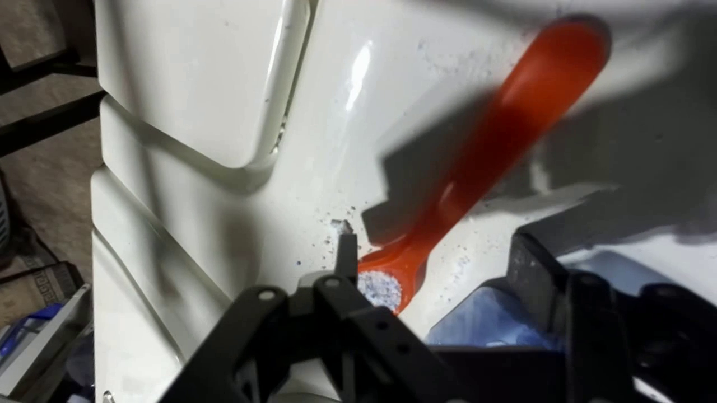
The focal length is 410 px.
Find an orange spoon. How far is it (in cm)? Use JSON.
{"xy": [556, 70], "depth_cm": 11.7}
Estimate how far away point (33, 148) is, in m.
1.397
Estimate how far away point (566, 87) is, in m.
0.118
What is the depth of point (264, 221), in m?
0.195
